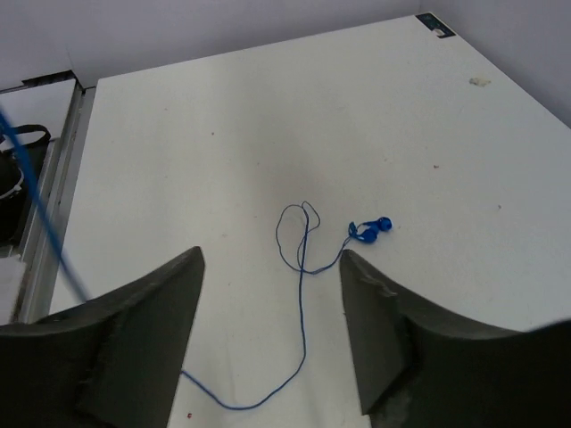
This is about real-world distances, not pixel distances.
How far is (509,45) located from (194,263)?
2.141 ft

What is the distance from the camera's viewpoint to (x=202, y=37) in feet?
2.309

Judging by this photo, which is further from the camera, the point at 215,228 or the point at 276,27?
the point at 276,27

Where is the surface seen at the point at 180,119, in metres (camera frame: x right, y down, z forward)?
(-0.174, -0.164, 0.575)

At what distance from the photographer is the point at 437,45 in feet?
2.119

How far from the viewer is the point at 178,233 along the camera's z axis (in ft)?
1.418

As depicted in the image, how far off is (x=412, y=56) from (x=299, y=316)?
0.529m

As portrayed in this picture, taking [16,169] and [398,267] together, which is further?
[16,169]

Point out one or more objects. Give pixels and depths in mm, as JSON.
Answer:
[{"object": "metal rail", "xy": [36, 232], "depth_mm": 462}, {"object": "table", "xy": [241, 303], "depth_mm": 368}, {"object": "blue plug", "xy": [370, 229], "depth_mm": 398}]

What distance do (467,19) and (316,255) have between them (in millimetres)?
561

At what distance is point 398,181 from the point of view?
1.479ft

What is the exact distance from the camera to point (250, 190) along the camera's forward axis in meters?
0.465

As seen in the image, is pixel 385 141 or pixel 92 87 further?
pixel 92 87

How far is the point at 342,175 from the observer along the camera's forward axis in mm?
466

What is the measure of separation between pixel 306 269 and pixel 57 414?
1.090 ft

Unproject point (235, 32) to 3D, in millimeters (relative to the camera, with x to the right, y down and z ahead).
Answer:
(-104, -382, 710)

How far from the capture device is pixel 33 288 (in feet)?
1.338

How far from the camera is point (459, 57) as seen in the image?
614 millimetres
